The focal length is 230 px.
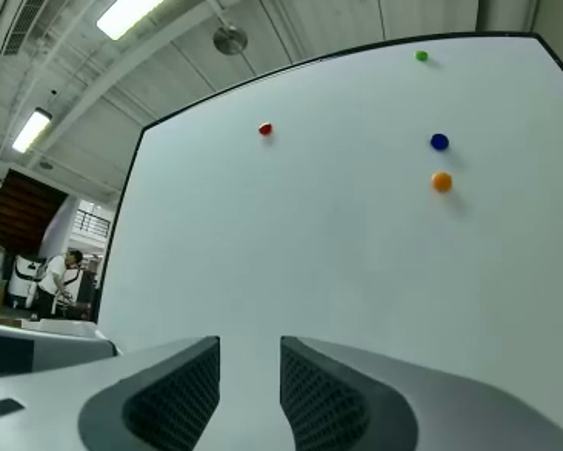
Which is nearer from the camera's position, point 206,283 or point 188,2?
point 206,283

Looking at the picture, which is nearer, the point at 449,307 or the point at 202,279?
the point at 449,307

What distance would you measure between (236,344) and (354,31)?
81.83 inches

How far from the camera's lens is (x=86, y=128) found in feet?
6.62

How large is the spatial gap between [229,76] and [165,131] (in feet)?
4.67

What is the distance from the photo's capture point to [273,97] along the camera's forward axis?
534 mm

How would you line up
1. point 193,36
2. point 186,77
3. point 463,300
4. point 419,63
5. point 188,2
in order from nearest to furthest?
point 463,300, point 419,63, point 188,2, point 193,36, point 186,77

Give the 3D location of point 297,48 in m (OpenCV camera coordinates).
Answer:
(0.158, -1.393, 1.565)

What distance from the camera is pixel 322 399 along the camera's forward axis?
76 mm

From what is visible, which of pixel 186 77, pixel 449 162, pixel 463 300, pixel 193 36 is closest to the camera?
pixel 463 300

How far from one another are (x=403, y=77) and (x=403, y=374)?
0.56 m

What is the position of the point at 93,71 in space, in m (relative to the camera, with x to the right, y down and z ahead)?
(-1.657, -1.380, 1.431)

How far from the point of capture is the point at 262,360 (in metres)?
0.35

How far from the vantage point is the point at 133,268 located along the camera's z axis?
537 millimetres

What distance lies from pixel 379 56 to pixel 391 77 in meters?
0.09

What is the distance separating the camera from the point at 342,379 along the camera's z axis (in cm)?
6.9

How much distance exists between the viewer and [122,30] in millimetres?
964

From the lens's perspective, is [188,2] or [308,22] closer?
[188,2]

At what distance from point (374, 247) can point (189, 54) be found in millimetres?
1988

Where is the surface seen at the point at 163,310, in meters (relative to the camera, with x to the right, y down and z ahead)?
(-0.254, 0.189, 0.457)

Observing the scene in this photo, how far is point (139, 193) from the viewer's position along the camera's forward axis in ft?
2.05

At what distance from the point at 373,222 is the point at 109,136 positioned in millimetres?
3011

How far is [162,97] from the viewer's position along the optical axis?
184.6cm
